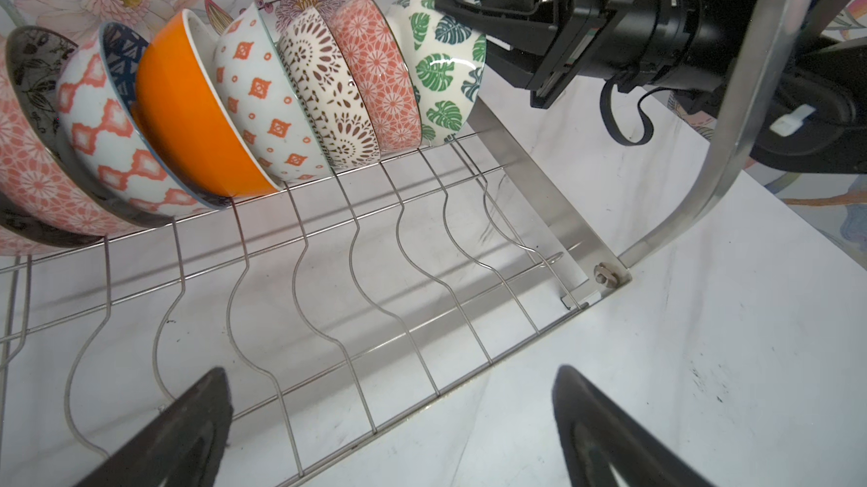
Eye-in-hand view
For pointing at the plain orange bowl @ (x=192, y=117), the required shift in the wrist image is up.
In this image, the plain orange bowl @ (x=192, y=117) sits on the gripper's left.
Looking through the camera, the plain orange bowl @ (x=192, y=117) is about 16.8 centimetres away.
